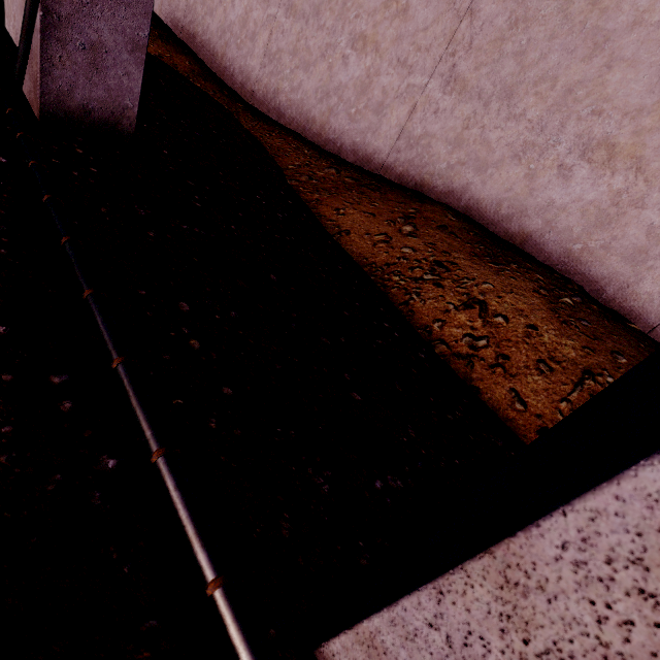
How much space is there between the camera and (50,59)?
2.17 metres

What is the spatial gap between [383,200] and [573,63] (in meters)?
2.39

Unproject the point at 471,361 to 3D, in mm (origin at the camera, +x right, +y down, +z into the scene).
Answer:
(1056, 234, 2457)

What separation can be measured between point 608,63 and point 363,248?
124 inches

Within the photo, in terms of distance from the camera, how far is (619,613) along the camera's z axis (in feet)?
1.34

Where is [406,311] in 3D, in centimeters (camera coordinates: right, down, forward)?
(65, -15, 278)

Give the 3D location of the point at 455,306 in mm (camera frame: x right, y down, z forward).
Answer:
(1056, -196, 2781)

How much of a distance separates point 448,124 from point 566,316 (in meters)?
3.16

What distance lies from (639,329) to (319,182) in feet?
13.0

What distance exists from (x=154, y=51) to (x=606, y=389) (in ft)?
34.1

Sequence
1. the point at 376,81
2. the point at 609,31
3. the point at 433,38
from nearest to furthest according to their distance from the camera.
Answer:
1. the point at 609,31
2. the point at 433,38
3. the point at 376,81

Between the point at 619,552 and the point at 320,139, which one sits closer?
the point at 619,552

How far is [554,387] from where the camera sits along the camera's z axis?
7.64ft

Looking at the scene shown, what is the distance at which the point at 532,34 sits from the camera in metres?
3.76

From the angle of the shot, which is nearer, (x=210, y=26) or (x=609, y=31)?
(x=609, y=31)

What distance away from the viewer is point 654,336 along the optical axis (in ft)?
11.0

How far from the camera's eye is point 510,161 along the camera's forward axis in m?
4.03

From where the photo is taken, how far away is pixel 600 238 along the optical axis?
3.55 m

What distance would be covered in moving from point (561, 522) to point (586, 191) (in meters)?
4.38

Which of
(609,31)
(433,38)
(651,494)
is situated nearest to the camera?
(651,494)

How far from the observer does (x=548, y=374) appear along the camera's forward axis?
2.39 metres

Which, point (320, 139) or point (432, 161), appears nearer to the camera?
point (432, 161)

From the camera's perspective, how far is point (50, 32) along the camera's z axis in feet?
6.87
